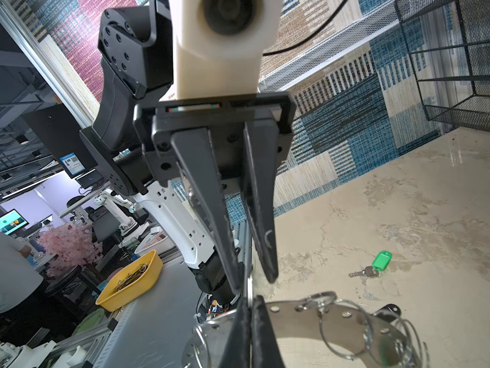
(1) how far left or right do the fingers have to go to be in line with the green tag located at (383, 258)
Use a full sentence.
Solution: The off-center distance of the green tag located at (383, 258) from the gripper centerline is 0.265 meters to the right.
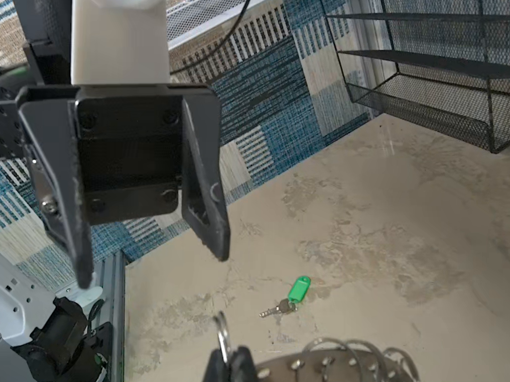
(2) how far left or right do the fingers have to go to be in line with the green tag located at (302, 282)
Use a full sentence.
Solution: The off-center distance of the green tag located at (302, 282) from the gripper centerline is 0.116 meters to the right.
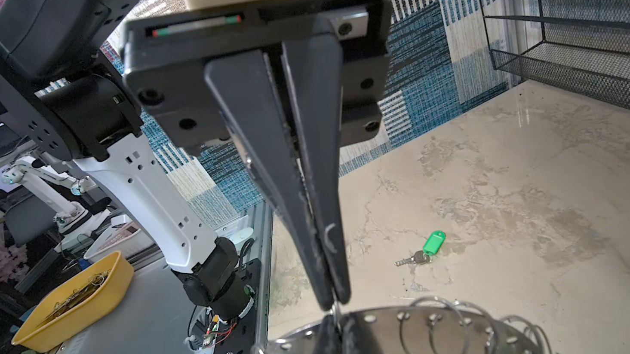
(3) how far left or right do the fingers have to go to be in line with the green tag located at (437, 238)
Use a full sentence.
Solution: The off-center distance of the green tag located at (437, 238) from the gripper centerline is 0.159 meters to the right.
